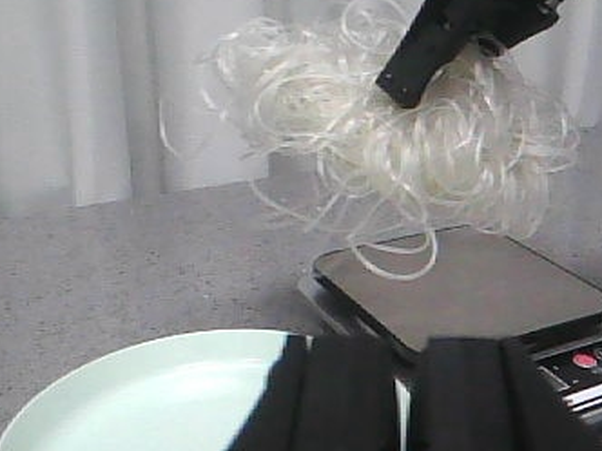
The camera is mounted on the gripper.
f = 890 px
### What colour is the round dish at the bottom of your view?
It is a pale mint green.

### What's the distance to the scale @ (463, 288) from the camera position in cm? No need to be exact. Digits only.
51

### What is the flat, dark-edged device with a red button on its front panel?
A digital scale.

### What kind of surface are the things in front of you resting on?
They are on a grey, speckled surface.

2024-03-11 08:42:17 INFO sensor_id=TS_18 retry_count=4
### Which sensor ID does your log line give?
The log line gives the sensor ID as TS_18.

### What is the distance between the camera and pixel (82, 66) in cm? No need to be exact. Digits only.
71

